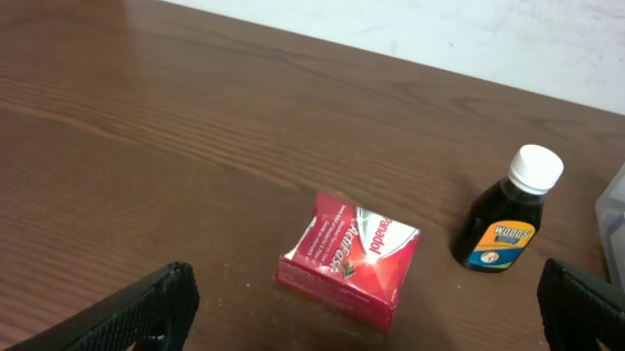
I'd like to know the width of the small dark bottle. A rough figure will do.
5 cm.
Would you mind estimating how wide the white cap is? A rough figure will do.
3 cm.
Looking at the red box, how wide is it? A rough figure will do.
7 cm.
